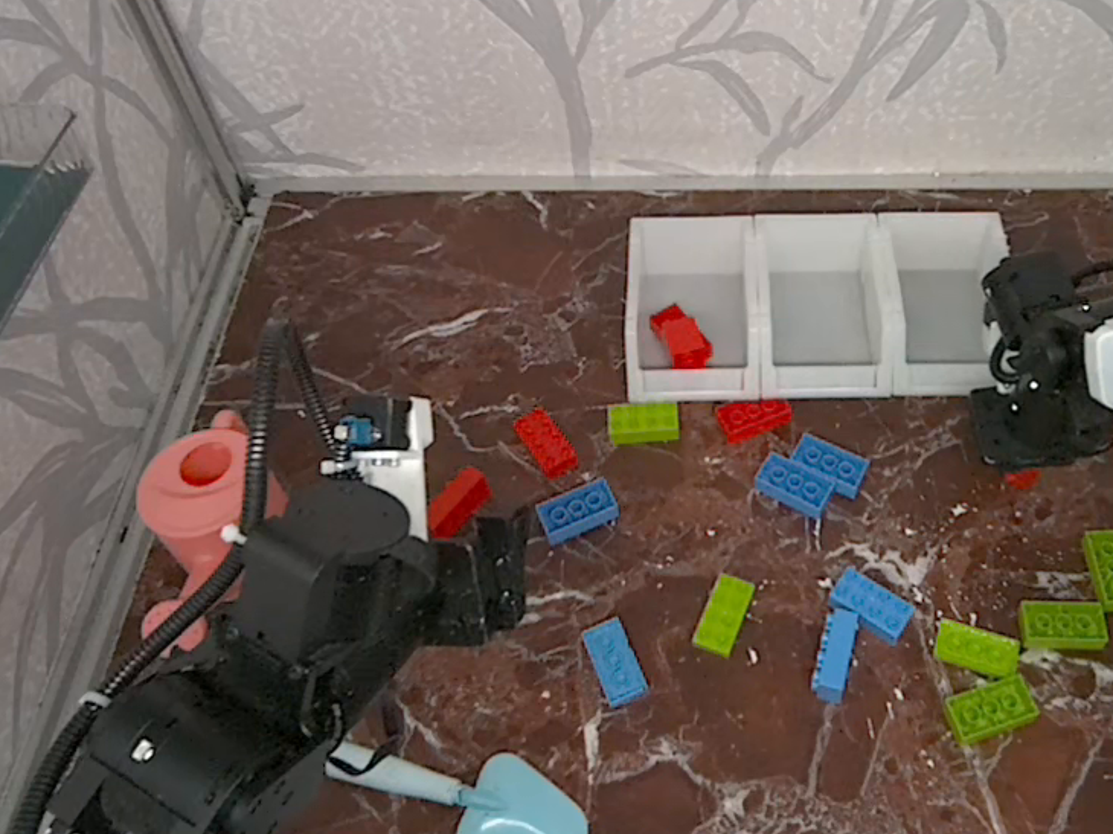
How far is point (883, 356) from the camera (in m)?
1.023
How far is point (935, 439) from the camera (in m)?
1.029
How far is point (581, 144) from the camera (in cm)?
123.6
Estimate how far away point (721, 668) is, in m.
0.894
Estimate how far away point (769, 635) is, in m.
0.909
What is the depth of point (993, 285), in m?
0.880
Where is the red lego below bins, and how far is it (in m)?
(746, 421), 1.021 m
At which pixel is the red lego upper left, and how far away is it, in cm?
(555, 453), 99.8 cm
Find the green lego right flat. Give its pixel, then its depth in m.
(1045, 621), 0.896 m
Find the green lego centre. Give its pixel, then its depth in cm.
(717, 628), 90.8 cm
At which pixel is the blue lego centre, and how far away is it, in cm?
(882, 607), 91.3 cm
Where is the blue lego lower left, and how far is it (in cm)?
(610, 651), 89.8 cm
